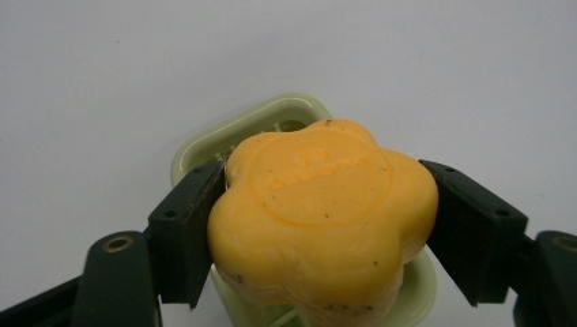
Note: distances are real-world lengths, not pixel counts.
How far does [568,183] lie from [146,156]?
247 millimetres

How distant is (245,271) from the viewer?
0.066m

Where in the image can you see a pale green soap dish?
[260, 130]

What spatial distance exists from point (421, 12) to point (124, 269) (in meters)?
0.244

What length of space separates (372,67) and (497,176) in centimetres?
10.2

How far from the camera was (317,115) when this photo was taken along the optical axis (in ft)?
0.495

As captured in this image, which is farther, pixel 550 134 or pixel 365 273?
pixel 550 134

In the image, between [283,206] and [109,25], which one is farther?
[109,25]

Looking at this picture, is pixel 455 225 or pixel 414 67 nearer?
pixel 455 225

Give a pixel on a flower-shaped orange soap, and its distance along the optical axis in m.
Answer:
(327, 210), 0.067 m

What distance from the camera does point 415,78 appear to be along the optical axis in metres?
0.196

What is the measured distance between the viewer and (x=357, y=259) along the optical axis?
6.1cm

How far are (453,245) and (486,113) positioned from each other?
0.146 metres

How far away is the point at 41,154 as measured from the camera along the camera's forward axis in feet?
0.583

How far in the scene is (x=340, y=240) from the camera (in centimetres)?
6.3

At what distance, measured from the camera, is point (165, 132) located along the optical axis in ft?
0.598

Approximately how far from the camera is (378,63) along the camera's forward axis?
7.90 inches

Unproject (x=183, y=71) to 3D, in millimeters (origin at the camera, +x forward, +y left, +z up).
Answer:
(199, 71, 62)

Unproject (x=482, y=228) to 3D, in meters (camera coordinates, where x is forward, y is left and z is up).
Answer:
(0.068, -0.045, -0.015)
